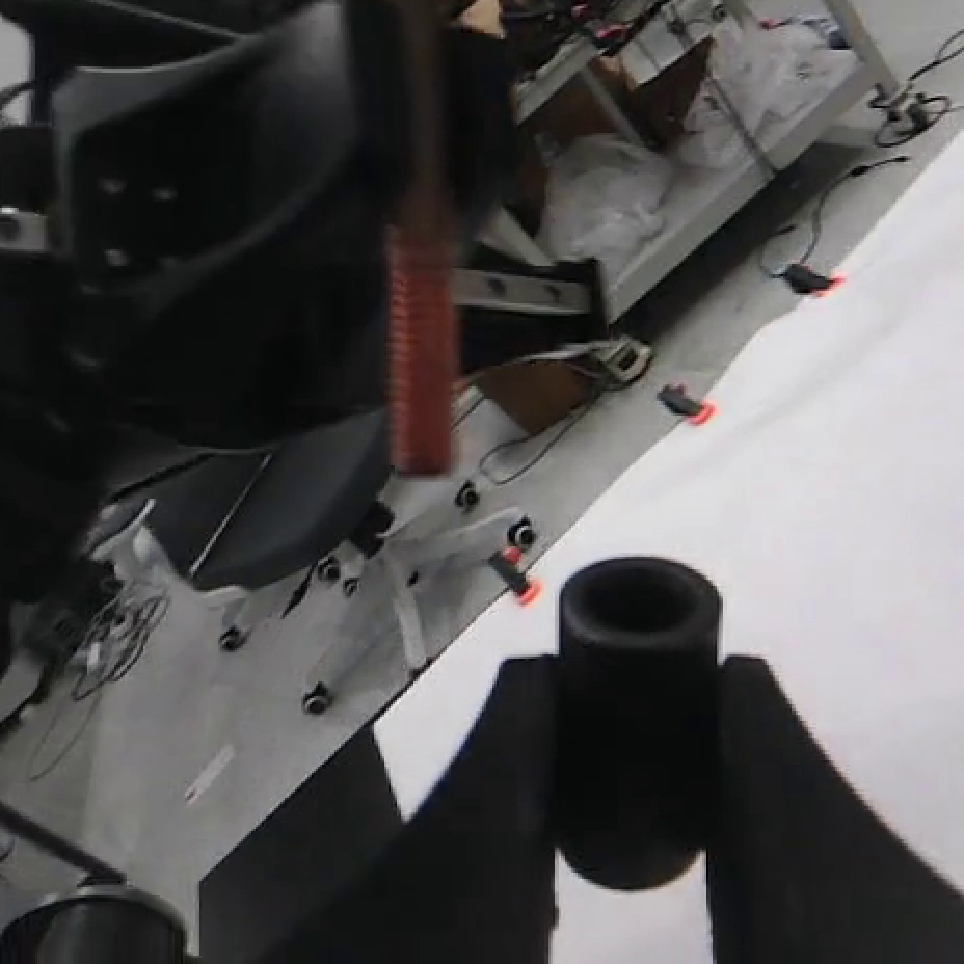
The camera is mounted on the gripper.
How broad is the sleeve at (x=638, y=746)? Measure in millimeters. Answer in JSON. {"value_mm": 17}
